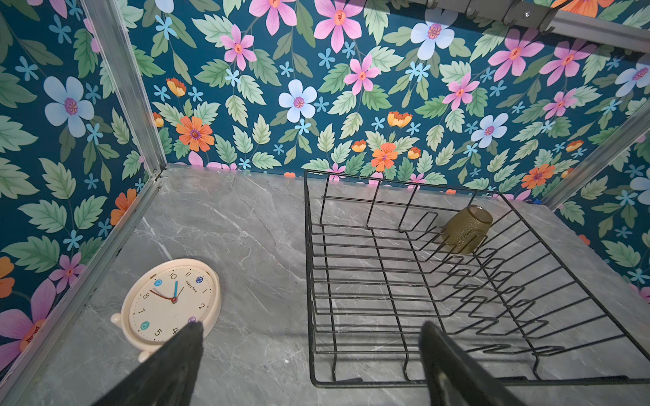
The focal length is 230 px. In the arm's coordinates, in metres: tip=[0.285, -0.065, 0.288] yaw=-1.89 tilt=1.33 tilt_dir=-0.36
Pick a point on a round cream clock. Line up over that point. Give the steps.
Round cream clock: at (174, 296)
Where the gripper would land: below the picture
Error right in the picture: about -0.161 m
Error up in the picture: about 0.136 m
Picture right, in the arm's axes = (cos(yaw), sin(yaw)) = (cos(-1.89), sin(-1.89)) = (-0.314, -0.949)
Picture up, in the arm's axes = (-sin(yaw), cos(yaw)) = (0.949, -0.314)
Move = error right * picture right + error up * picture up = -0.161 * (-0.314, -0.949) + 0.136 * (0.949, -0.314) = (0.180, 0.110) m
Target = tip + move = (0.285, -0.065) + (0.180, 0.110) = (0.465, 0.045) m
Distance to move = sqrt(0.180^2 + 0.110^2) = 0.211 m
Lined up before moving (within 0.02 m)? 0.211 >= 0.02, so no
